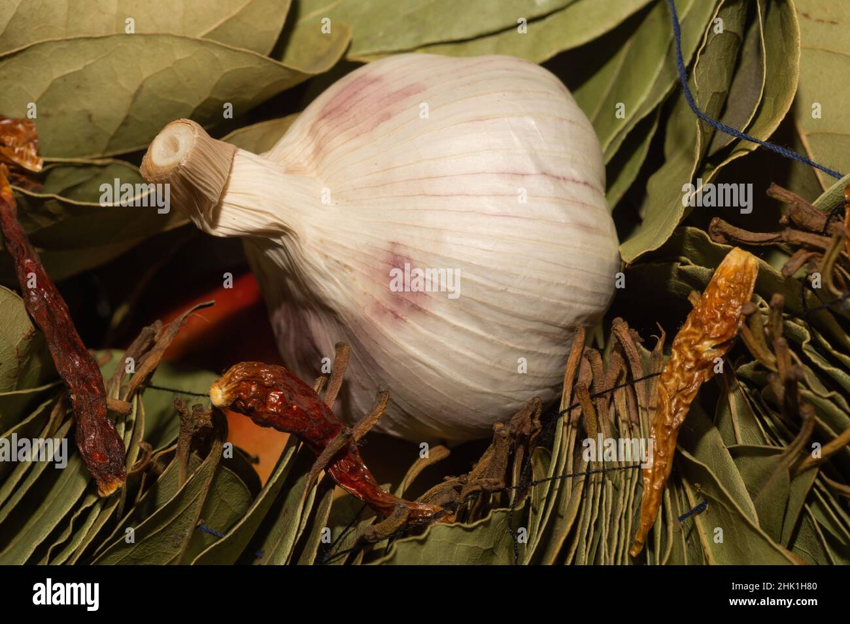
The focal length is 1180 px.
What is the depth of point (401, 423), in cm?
18.8
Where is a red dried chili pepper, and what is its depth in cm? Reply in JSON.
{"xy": [310, 426], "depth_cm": 17.2}
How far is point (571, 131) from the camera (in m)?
0.18
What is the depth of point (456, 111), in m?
0.18
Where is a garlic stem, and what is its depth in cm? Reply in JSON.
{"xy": [189, 166], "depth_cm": 16.7}
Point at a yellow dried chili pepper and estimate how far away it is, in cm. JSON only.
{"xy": [693, 369], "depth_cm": 16.8}
